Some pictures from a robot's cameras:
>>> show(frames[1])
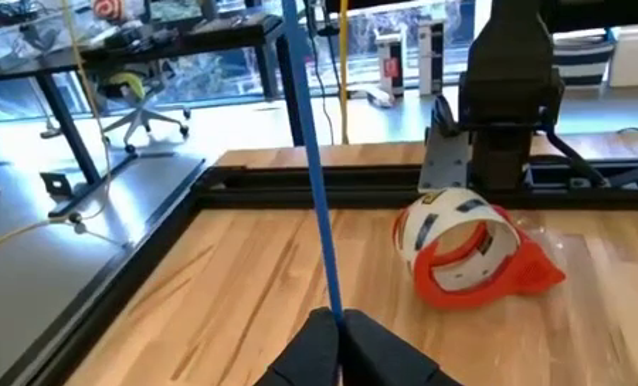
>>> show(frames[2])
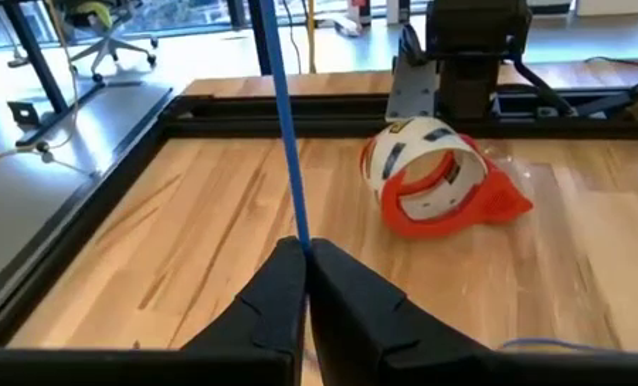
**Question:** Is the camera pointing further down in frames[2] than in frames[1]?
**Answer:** yes

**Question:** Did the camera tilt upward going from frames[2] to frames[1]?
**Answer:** yes

